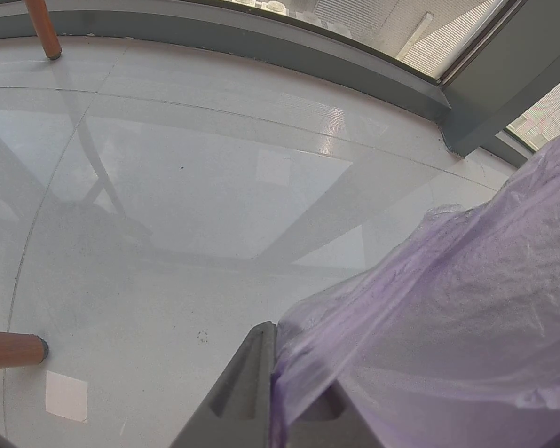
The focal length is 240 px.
> Estimate the real-world distance between the spot at (x=395, y=159) and the spot at (x=110, y=370).
a) 919 millimeters b) 445 millimeters
b)
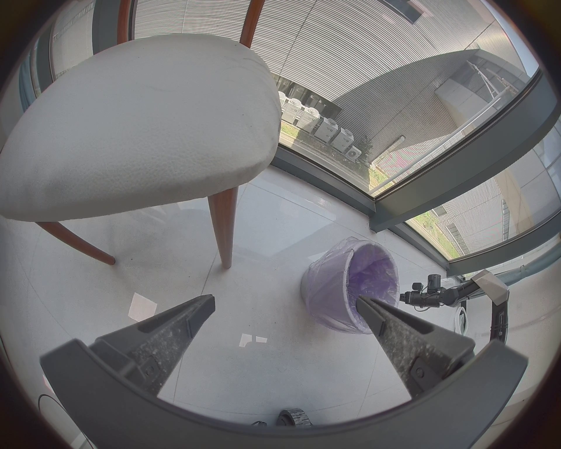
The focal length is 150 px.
> Estimate the real-world distance between the spot at (x=333, y=279) and the spot at (x=224, y=345).
a) 183 millimeters b) 48 millimeters c) 94 millimeters d) 357 millimeters
d)
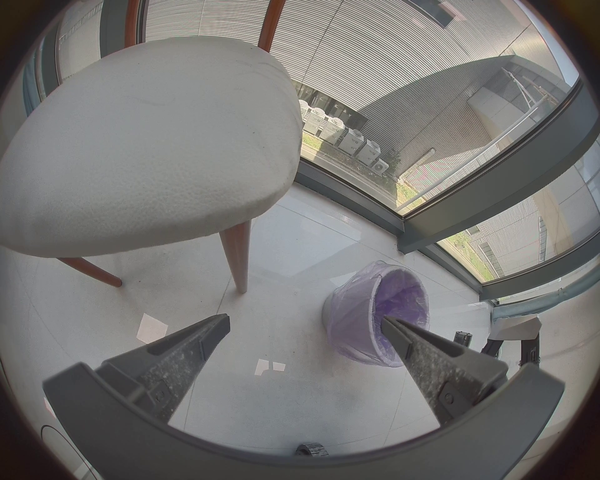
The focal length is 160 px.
> Estimate the real-world distance between the spot at (x=346, y=260) and the spot at (x=238, y=373).
a) 814 millimeters b) 496 millimeters
b)
